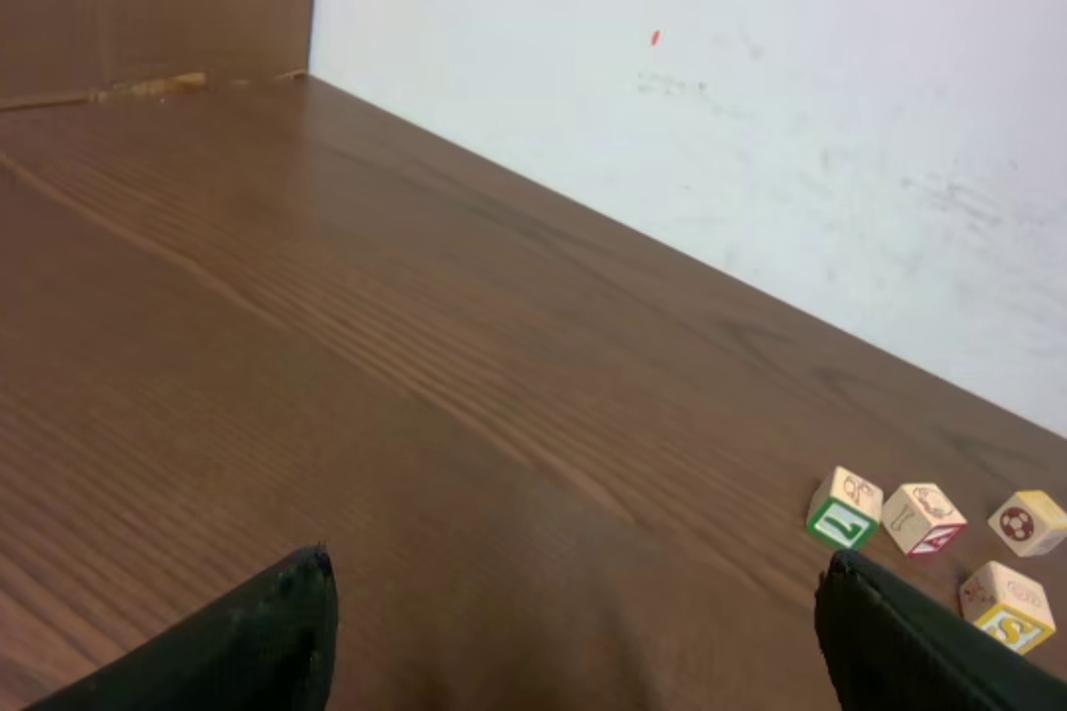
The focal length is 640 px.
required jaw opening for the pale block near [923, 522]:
3.9 cm.
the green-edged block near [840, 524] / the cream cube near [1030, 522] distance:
14.9 cm.
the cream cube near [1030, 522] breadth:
3.9 cm.
